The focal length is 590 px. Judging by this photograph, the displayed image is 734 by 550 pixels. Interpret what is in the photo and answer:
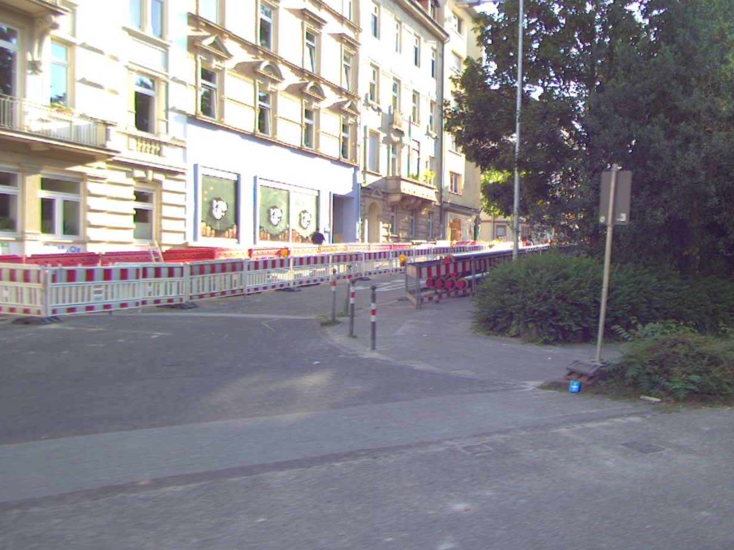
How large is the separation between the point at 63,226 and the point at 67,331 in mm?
9966

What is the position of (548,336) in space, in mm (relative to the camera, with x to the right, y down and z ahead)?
(3343, 1088, 10565)

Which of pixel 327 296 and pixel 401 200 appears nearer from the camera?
pixel 327 296

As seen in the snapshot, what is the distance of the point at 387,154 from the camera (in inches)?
1424

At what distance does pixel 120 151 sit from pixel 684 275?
17717 millimetres

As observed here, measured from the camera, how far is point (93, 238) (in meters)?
19.9

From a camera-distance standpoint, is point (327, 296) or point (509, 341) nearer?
point (509, 341)

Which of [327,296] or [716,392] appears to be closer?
[716,392]

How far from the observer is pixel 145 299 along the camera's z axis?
14.5m

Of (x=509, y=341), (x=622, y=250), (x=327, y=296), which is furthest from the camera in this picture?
(x=327, y=296)

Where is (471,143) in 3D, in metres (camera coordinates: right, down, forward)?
(3.28, -3.95, 18.19)

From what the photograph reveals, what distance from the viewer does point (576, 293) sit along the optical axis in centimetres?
1092

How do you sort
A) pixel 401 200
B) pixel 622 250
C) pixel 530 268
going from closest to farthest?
pixel 530 268
pixel 622 250
pixel 401 200

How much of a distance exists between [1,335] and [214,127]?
1529 cm

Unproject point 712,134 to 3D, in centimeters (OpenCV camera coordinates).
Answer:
(673, -265, 1086)

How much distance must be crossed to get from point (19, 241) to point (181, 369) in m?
12.8

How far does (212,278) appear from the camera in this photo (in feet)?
53.8

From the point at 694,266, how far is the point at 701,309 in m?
1.89

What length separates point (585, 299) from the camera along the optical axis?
10.6 m

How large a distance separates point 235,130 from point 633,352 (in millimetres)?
21244

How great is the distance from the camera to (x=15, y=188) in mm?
18068

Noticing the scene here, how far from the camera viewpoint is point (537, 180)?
14543mm

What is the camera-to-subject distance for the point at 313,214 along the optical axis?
98.4ft
